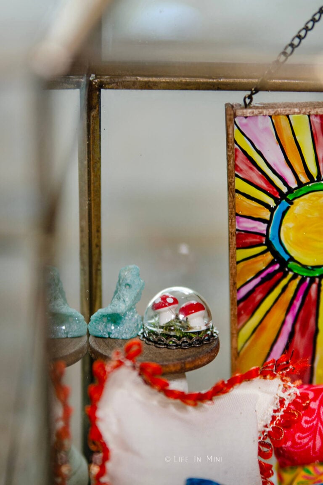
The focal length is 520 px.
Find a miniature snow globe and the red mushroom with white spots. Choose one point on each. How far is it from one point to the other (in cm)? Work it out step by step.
Miniature snow globe: pixel (178, 319), depth ~ 11.1 cm
Red mushroom with white spots: pixel (165, 308), depth ~ 11.2 cm
Gap across the image ~ 0.4 cm
Depth gap = 11.2 - 11.1 = 0.1 cm
Total distance = sqrt(gap across the image**2 + depth gap**2) = sqrt(0.4**2 + 0.1**2) = 0.4 cm
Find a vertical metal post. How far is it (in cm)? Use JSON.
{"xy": [90, 220], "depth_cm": 12.5}
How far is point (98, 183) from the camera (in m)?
0.126
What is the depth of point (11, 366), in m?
0.065
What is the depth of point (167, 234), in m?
0.128
